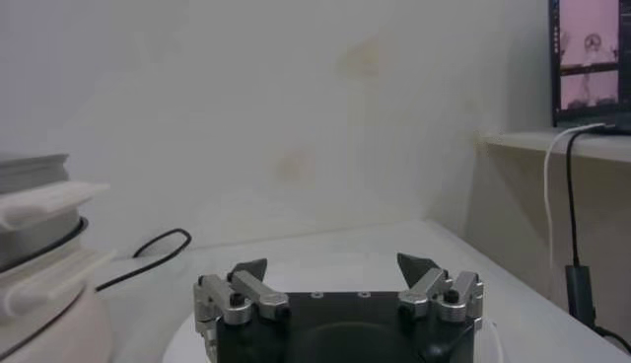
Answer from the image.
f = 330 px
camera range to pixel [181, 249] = 51.7 cm
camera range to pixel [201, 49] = 56.2 cm
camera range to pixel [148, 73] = 56.0 cm
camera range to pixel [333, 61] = 59.2 cm
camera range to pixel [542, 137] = 53.0 cm
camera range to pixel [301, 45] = 57.9 cm
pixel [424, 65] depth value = 61.4 cm
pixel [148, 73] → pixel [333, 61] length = 32.6 cm
